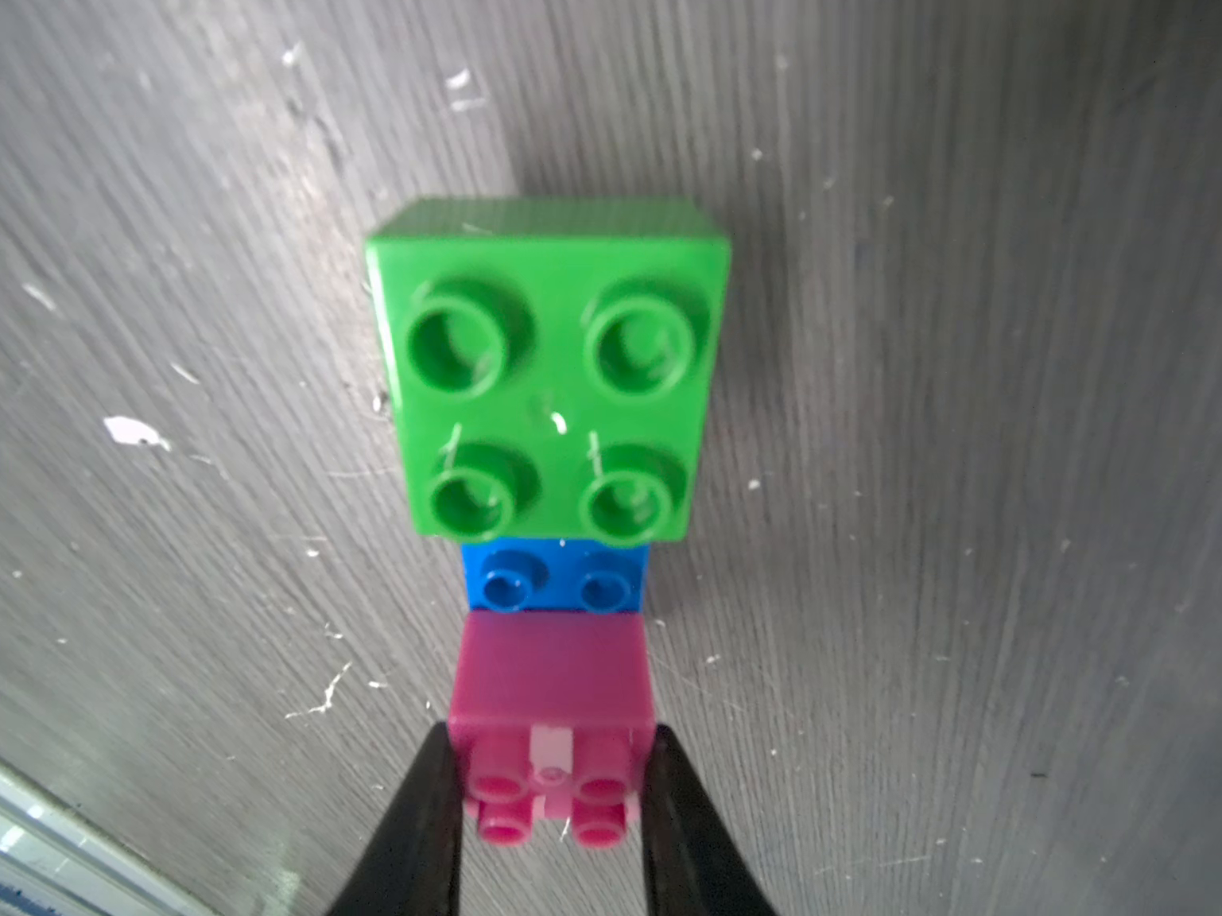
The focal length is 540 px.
Prompt: Tell me if the pink brick near 554,681 is wider than 1 centimeter. Yes or no?
Response: Yes.

Prompt: What is the depth value of the pink brick near 554,681? [cm] No need to be exact. Tell me briefly.
Response: 9 centimeters or so.

Prompt: Of the two, the green square brick near 548,307 and the blue brick near 522,572, which one is farther back? Answer in a sentence.
Response: The blue brick is farther.

